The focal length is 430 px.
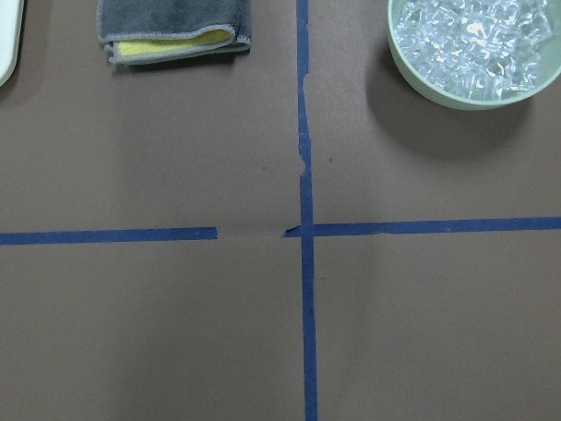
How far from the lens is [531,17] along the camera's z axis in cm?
32.2

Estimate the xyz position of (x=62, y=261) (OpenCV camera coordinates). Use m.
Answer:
(-0.174, 0.041, 0.343)

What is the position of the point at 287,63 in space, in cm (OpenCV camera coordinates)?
(0.6, -12.4, 35.9)

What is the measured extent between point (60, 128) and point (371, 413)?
337 mm

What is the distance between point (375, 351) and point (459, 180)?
151mm

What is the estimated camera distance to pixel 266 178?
1.137 ft

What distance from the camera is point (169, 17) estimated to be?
0.35m

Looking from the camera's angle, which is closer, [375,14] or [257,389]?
[257,389]

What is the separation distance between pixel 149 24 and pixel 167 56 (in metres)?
0.03

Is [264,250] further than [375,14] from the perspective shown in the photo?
No

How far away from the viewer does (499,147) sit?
34.4 centimetres

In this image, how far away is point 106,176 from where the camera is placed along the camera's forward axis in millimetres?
351

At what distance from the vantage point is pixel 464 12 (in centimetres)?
32.6

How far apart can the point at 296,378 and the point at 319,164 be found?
168 millimetres

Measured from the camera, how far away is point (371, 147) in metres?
0.35

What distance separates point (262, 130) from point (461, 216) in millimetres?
175

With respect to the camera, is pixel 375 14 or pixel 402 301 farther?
pixel 375 14

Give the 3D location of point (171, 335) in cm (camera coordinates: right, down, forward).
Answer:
(-8.5, 9.7, 33.3)

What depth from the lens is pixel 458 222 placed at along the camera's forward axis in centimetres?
33.7

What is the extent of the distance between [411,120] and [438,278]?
0.424 feet

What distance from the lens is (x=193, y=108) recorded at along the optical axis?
0.36 metres
